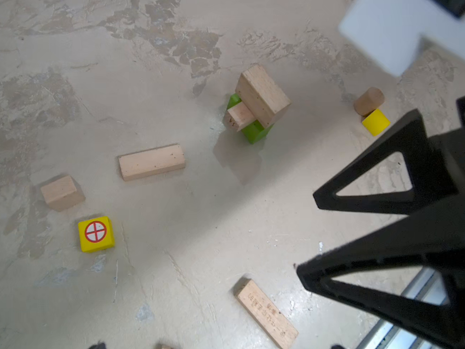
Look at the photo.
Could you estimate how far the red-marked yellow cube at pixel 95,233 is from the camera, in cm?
Estimated at 24.7 cm.
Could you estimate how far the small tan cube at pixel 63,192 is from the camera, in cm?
Estimated at 24.2 cm.
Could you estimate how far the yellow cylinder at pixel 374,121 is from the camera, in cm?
Estimated at 37.4 cm.
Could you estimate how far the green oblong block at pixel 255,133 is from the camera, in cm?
Estimated at 31.7 cm.
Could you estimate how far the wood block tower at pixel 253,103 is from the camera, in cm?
Estimated at 28.4 cm.
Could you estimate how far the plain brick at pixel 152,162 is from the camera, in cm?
Estimated at 28.5 cm.
